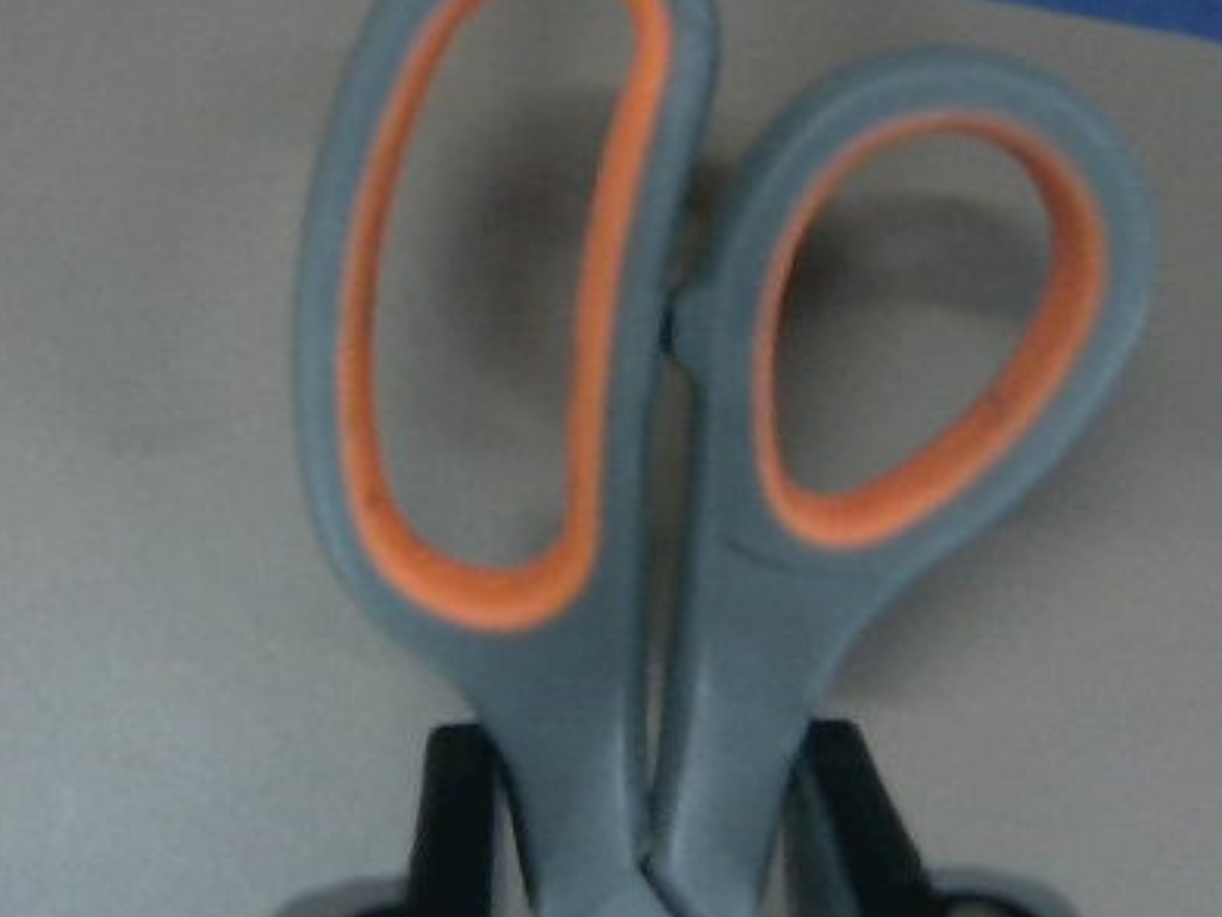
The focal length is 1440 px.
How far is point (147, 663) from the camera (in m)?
0.172
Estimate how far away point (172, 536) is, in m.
0.169
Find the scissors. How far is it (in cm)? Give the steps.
Position in the image: (642, 868)
Edges: (307, 238), (891, 599)
Span in the image = sqrt((891 - 307)^2 + (599 - 238)^2) = 687 px
Actual span: about 7.2 cm
Distance = focal length * actual span / span in the image = 1440 * 7.2 / 687 = 15.1 cm
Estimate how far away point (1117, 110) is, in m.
0.157
